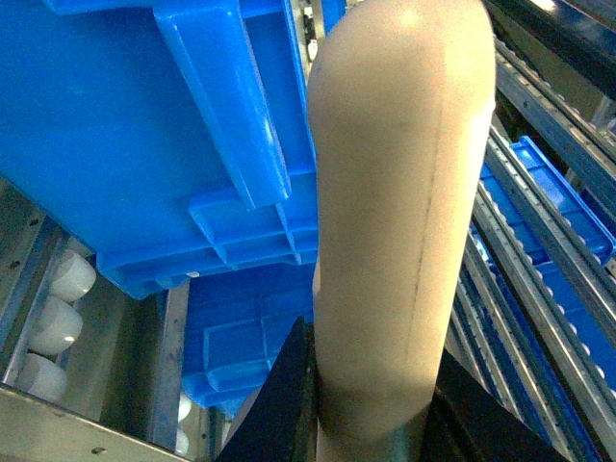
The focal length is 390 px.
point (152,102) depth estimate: 0.162 m
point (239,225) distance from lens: 0.237 m
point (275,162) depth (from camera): 0.175 m
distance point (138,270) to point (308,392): 0.228 m
